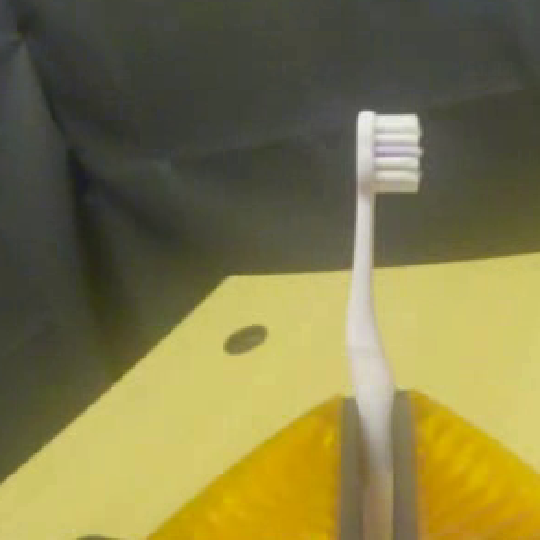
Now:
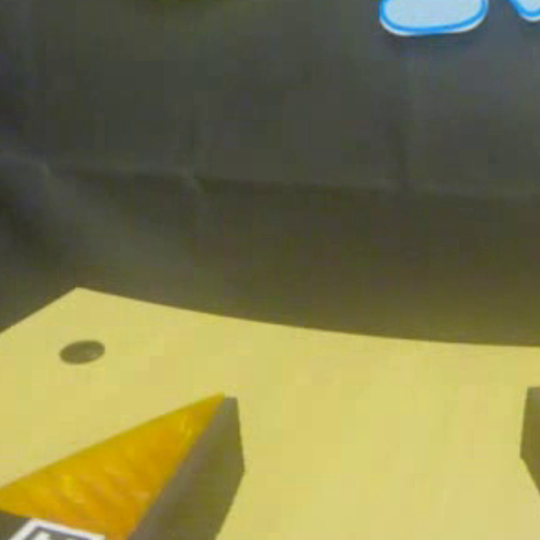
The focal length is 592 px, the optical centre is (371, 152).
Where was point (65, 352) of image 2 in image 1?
[228, 344]
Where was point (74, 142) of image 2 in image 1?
[188, 131]
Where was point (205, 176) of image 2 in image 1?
[328, 128]
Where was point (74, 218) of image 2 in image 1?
[208, 207]
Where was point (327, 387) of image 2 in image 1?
[510, 318]
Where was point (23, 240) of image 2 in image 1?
[165, 243]
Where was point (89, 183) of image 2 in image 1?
[215, 167]
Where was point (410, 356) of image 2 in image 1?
out of view
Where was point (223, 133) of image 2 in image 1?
[334, 80]
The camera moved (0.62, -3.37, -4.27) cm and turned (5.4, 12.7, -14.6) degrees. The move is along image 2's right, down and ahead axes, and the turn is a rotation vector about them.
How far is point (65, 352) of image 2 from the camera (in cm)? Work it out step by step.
Match in image 1: (228, 344)
Lens distortion: too large to triangulate
Depth by eye: about 57.4 cm
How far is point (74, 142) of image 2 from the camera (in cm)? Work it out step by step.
Match in image 1: (188, 131)
Lens distortion: too large to triangulate
Depth by eye: about 83.6 cm
